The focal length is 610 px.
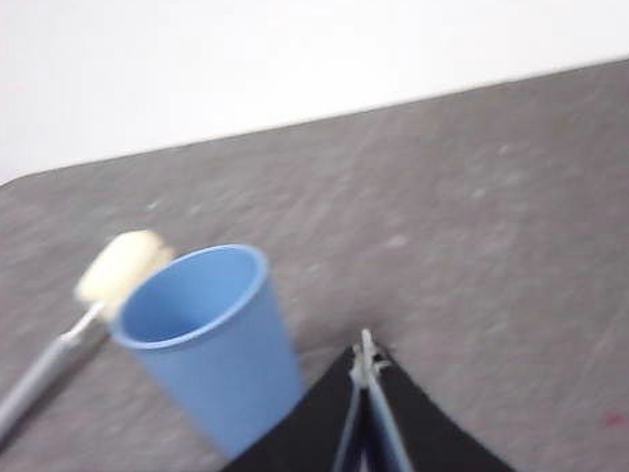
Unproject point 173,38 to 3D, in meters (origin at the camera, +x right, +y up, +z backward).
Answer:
(-0.181, 0.256, -0.823)

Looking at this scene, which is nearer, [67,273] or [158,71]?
[67,273]

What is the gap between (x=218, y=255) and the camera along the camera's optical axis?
0.357m

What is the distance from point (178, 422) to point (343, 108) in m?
0.512

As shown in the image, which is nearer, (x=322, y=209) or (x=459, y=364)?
(x=459, y=364)

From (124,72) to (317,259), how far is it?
0.510 meters

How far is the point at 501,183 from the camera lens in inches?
20.36

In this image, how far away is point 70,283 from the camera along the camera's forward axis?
64.2cm

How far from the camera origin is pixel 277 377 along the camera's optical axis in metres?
0.324

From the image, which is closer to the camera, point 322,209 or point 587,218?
point 587,218

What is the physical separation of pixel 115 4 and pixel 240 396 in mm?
665

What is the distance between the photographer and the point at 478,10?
684 mm

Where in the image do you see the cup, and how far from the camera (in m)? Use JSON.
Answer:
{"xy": [213, 337], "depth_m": 0.290}

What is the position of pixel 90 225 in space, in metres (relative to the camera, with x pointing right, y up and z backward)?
(-0.265, 0.012, -0.761)

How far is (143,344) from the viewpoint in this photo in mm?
294

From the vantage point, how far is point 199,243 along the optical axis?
0.620 meters

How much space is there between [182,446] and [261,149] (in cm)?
47.3

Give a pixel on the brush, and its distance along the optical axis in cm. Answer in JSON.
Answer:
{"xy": [49, 359], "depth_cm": 48.6}

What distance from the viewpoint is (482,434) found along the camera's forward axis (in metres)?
0.313
